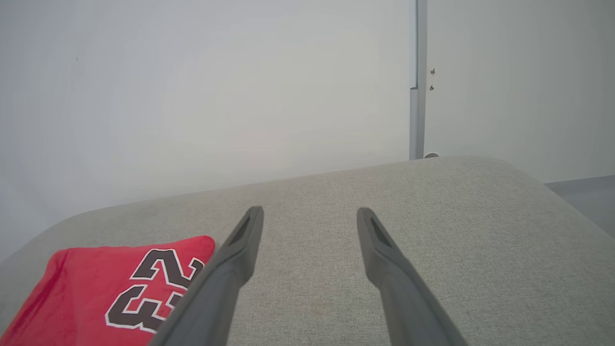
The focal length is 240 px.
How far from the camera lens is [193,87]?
579 millimetres

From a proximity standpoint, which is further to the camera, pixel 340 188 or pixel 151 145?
pixel 151 145

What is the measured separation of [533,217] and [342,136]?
0.409m

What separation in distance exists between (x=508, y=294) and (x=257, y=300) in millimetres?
240

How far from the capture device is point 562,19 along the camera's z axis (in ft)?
1.548

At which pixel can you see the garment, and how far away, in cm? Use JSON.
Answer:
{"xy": [110, 289], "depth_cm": 25.3}

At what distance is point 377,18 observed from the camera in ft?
1.626

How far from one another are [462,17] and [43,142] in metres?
1.178

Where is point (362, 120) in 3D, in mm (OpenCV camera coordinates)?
(142, -129, 589)

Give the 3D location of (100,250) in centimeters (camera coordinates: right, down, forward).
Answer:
(-27.2, 10.2, 30.9)

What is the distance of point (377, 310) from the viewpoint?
21.9cm

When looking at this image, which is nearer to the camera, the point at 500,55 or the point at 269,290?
the point at 269,290

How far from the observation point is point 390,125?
0.589 meters

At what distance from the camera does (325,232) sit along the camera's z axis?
0.313m

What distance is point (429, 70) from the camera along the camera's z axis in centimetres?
55.3

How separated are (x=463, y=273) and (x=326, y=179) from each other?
0.819 ft

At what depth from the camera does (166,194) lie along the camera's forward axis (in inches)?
28.77
